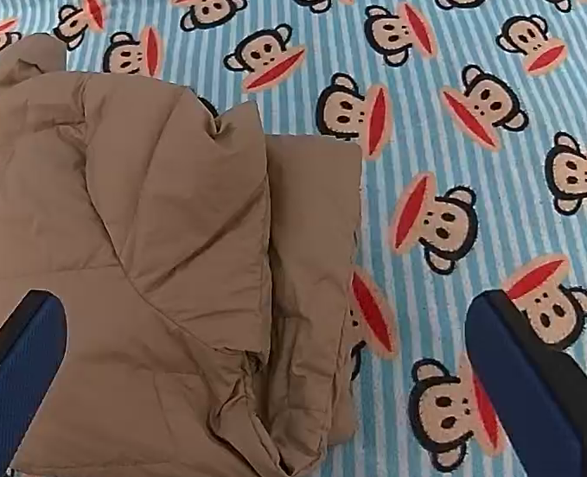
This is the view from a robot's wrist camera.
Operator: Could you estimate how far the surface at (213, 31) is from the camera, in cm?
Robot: 52.9cm
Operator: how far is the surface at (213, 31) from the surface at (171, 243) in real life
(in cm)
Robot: 30.6cm
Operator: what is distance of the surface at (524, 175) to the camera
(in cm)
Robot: 42.7cm
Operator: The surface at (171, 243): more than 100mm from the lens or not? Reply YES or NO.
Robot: YES
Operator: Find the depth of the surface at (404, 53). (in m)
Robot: 0.487m
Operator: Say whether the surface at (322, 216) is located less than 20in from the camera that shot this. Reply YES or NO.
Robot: YES
